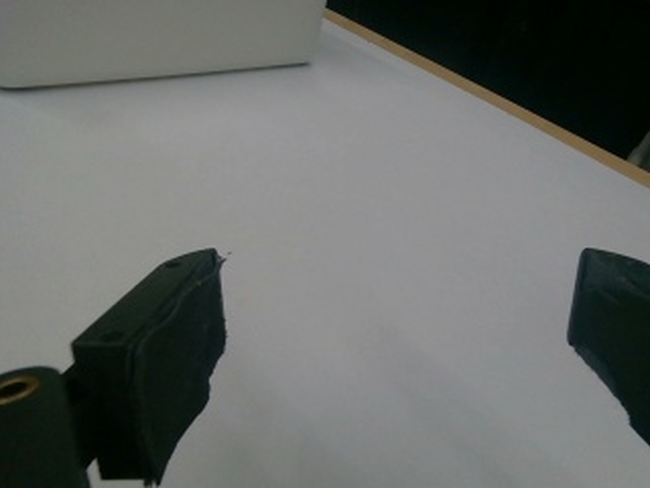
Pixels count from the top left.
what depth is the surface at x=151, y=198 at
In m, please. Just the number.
0.243
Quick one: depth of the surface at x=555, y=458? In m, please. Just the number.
0.167
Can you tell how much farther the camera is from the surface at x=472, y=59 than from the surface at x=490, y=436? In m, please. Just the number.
1.302
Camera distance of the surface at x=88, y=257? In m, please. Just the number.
0.206
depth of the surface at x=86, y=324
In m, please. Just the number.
0.179
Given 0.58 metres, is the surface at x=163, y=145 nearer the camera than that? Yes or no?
yes
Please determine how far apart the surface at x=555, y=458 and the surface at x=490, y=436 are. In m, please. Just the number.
0.027
